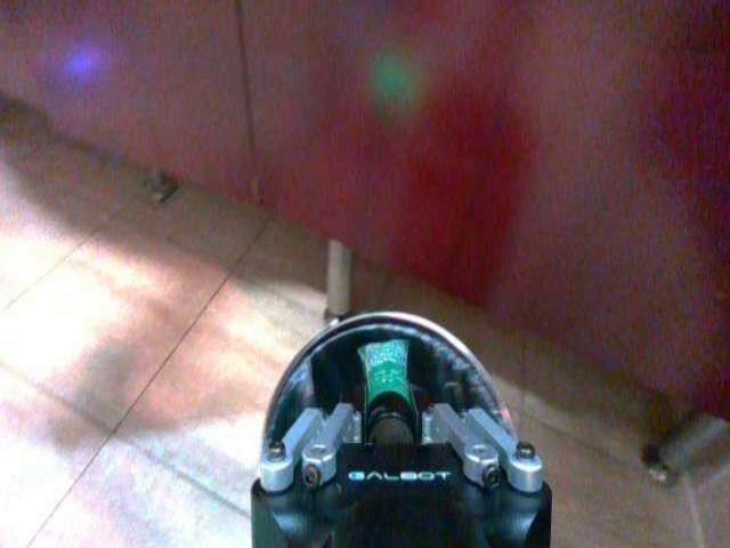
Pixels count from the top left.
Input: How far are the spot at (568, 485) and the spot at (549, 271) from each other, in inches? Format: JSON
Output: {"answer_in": 12.2}
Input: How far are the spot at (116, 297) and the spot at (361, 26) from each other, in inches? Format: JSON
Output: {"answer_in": 24.0}
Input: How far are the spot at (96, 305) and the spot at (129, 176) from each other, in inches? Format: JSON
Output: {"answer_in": 12.2}
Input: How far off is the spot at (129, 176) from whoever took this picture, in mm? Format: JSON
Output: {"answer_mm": 893}
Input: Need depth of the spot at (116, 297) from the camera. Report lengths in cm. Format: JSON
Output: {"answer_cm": 70.7}
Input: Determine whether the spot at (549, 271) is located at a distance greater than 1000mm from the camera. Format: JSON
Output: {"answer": false}
